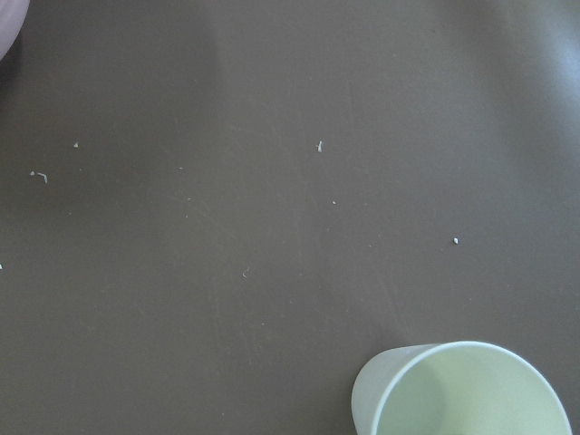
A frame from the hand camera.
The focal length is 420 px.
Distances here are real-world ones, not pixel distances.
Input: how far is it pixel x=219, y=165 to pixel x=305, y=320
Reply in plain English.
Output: Estimated: 4.1 inches.
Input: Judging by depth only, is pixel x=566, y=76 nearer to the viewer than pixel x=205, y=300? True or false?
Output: False
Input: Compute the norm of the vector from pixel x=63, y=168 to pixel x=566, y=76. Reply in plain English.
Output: 13.0 inches or so.
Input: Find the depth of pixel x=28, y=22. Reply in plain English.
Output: Estimated at 10.5 inches.
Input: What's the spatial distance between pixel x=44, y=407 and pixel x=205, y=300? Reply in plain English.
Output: Close to 3.8 inches.
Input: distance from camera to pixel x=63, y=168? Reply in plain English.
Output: It's roughly 9.7 inches from the lens.
